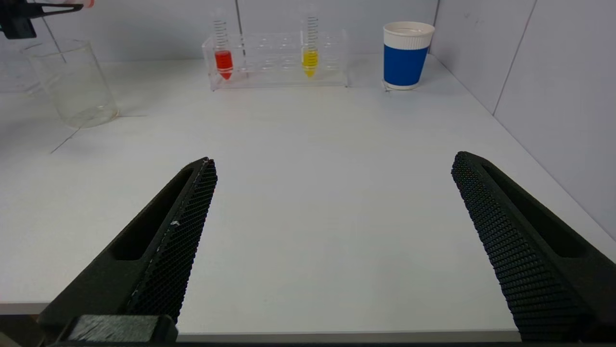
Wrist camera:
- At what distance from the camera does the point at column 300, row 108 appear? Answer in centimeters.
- Around 47.7 centimeters
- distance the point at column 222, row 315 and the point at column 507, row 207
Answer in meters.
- Around 0.199 meters
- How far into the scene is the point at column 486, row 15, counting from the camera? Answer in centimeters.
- Around 44.8 centimeters
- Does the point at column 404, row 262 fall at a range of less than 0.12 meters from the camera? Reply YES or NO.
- NO
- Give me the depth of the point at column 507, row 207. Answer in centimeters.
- Around 9.1 centimeters
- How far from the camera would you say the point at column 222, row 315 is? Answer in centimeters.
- Around 22.2 centimeters
